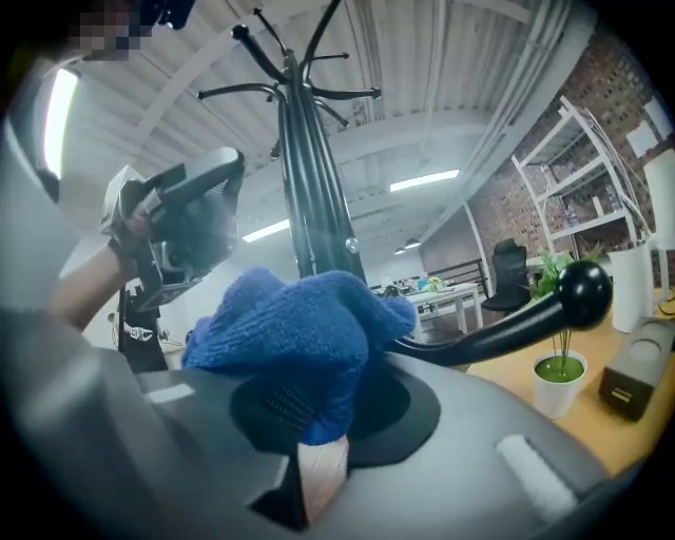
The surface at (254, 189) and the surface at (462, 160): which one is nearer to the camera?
the surface at (254, 189)

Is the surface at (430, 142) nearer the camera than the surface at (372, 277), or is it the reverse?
the surface at (430, 142)

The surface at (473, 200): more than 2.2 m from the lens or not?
yep

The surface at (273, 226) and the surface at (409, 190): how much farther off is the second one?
0.45 m

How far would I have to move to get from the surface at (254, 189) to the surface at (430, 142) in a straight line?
2.81 m

